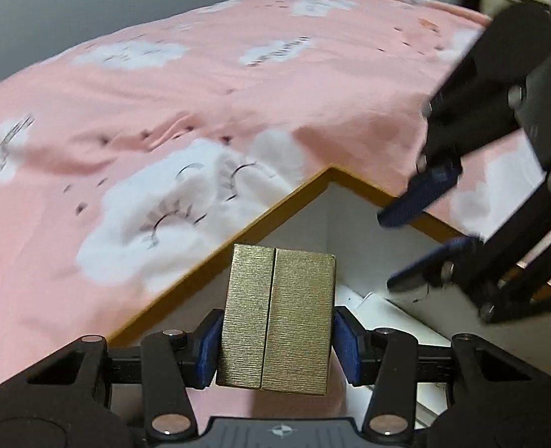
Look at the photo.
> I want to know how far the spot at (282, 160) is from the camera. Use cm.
33.1 cm
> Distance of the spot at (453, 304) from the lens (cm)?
21.3 cm
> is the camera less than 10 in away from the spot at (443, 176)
yes
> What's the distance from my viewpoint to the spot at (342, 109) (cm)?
33.6 cm
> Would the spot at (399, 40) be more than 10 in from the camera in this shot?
yes
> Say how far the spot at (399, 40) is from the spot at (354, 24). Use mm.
90 mm
